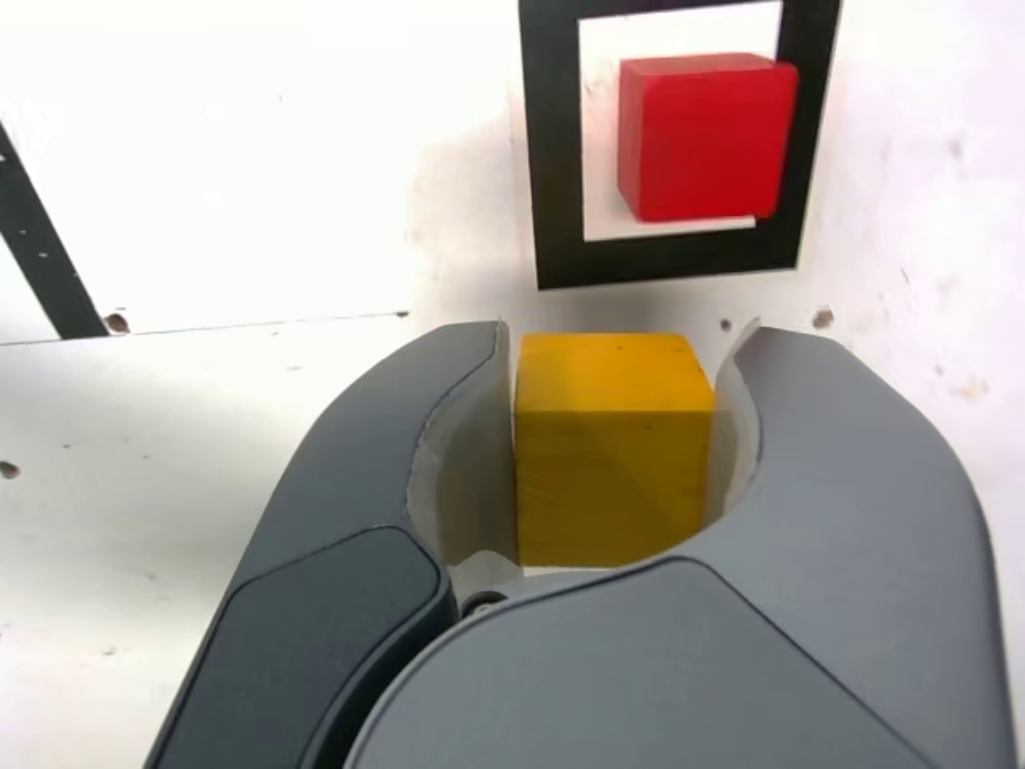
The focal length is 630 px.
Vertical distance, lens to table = 21.8 centimetres
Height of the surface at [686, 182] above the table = 4.0 centimetres
